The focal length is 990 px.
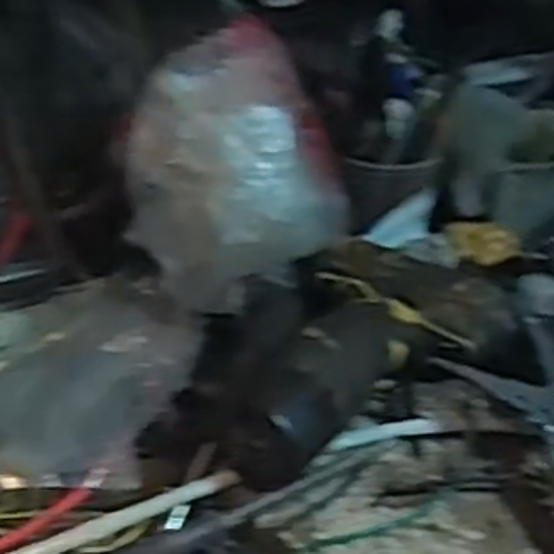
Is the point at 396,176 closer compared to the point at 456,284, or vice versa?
the point at 456,284

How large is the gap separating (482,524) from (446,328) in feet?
0.40

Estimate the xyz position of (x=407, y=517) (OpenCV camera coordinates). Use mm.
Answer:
(63, 116, 470)

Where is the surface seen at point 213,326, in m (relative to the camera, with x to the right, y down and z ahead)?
(-0.038, 0.030, 0.581)

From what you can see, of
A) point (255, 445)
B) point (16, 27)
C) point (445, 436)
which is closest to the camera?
point (255, 445)

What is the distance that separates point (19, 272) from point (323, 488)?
0.21m

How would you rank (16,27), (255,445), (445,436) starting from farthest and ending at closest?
(16,27) → (445,436) → (255,445)

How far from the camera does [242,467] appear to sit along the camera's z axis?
47.6 cm

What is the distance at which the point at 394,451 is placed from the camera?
51.0 cm

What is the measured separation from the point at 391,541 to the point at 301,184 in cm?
18.7

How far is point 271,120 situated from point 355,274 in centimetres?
11.2

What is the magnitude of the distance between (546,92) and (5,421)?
0.49m

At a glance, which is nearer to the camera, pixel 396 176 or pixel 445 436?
pixel 445 436

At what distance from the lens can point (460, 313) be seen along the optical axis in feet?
1.83

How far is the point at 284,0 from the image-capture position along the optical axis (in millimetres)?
801

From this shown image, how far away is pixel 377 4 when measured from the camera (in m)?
0.80

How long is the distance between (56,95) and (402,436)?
29.6cm

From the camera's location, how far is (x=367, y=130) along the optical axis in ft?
2.10

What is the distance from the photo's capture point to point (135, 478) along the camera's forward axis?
47.7 centimetres

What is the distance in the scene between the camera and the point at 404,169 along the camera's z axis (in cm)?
66.2

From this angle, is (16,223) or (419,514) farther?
(16,223)

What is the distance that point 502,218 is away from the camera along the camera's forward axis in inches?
25.96

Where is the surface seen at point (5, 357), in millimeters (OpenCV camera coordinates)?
(-157, 47, 565)
